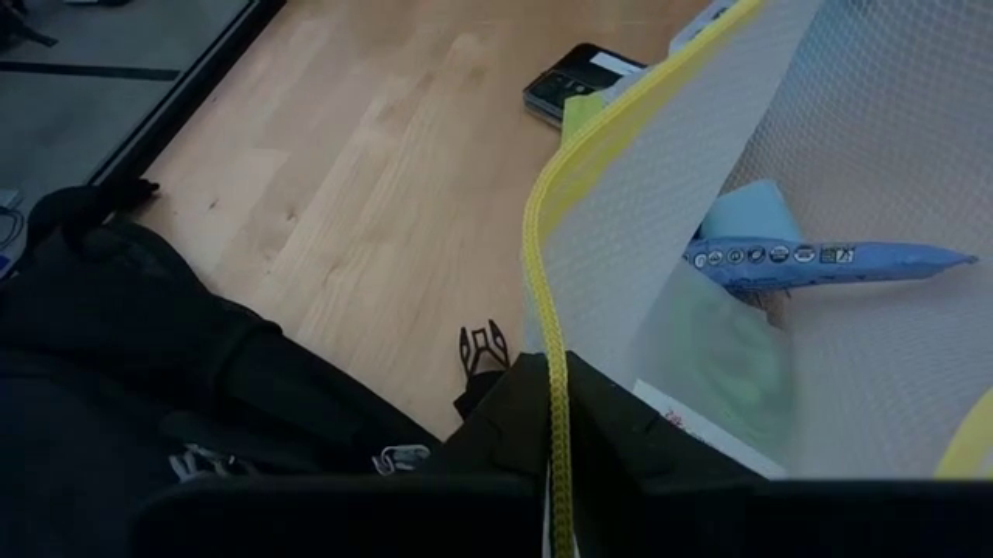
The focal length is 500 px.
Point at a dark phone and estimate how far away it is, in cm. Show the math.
Location: (591, 68)
Endpoints: (531, 111), (615, 52)
Size in pixels = sqrt((615 - 531)**2 + (111 - 52)**2) = 103 px
True size ~ 7.8 cm
Depth = focal length * true size / size in pixels = 500 * 7.8 / 103 = 37.9 cm
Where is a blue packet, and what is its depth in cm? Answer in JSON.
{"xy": [750, 264], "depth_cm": 21.3}
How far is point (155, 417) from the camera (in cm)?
23.0
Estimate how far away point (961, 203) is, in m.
0.205
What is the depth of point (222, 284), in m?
0.331
